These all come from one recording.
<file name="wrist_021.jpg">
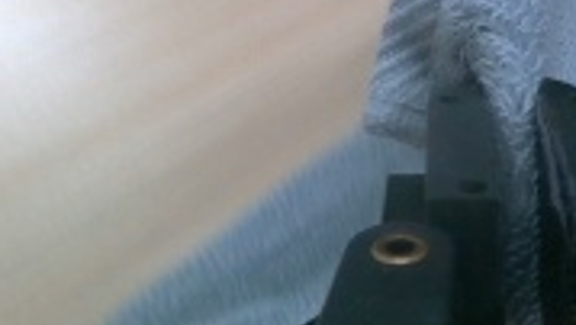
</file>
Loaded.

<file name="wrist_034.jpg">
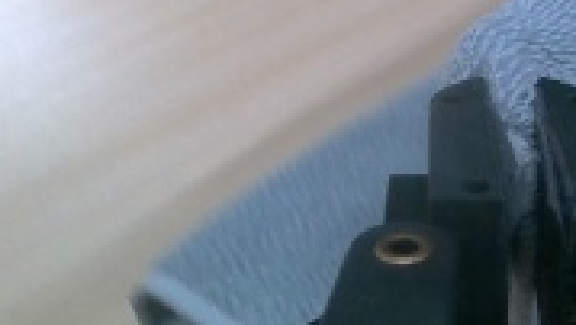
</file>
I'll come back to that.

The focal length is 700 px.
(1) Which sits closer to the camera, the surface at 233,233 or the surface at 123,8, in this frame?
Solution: The surface at 233,233
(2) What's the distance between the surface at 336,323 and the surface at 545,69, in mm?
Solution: ~92 millimeters
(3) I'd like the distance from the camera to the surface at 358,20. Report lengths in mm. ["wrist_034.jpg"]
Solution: ~343 millimeters
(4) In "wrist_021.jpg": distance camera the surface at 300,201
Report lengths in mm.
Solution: ~262 millimeters
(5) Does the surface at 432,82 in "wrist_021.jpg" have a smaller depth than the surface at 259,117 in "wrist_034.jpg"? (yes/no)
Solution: Yes
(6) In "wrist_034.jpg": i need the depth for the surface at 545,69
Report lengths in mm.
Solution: ~134 millimeters
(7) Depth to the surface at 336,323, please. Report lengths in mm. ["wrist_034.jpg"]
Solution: ~62 millimeters
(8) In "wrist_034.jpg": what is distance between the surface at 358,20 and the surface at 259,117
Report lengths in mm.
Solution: ~84 millimeters
